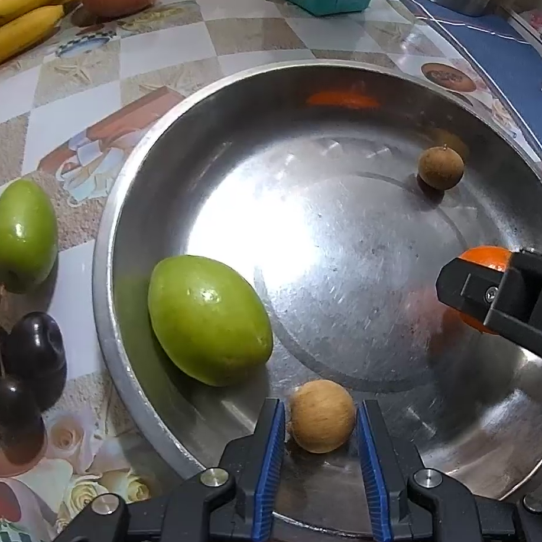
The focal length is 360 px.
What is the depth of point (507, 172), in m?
0.183
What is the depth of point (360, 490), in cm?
12.9
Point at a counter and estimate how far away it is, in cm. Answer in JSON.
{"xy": [169, 39], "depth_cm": 19.4}
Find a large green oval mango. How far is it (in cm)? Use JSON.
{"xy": [210, 320], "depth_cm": 11.2}
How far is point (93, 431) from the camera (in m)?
0.122
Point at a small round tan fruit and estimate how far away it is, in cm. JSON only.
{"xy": [323, 416], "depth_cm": 12.0}
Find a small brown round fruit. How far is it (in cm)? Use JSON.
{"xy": [441, 166], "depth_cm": 17.4}
